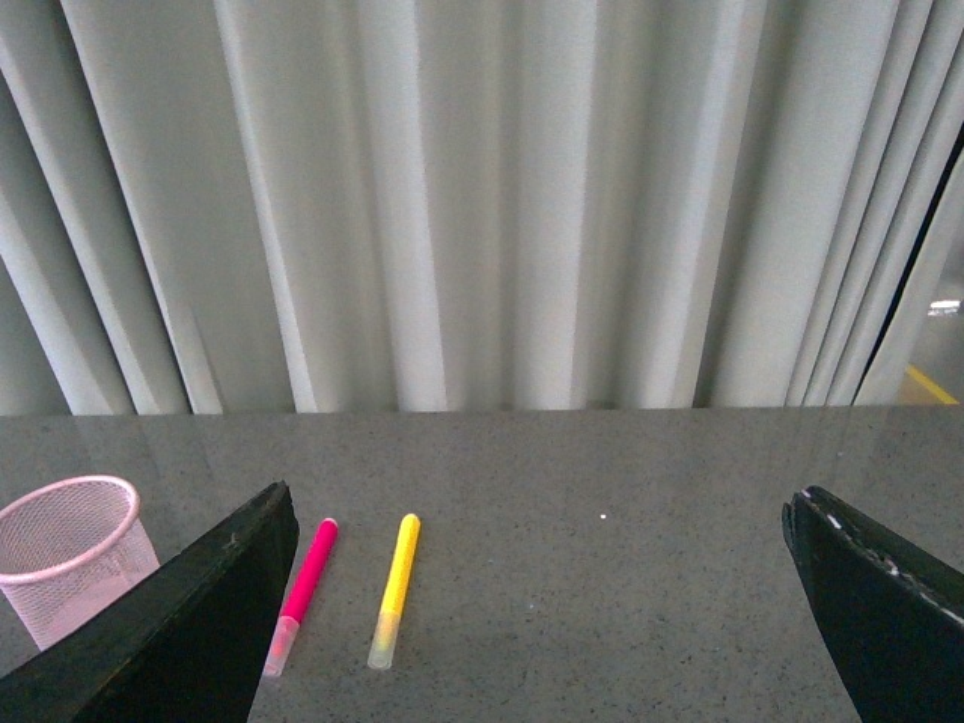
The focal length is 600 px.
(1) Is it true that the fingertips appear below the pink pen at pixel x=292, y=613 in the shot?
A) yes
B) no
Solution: B
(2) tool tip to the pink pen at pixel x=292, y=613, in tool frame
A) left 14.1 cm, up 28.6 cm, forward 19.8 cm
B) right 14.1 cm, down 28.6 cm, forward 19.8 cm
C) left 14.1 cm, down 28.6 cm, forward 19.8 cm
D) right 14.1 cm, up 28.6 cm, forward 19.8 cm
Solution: C
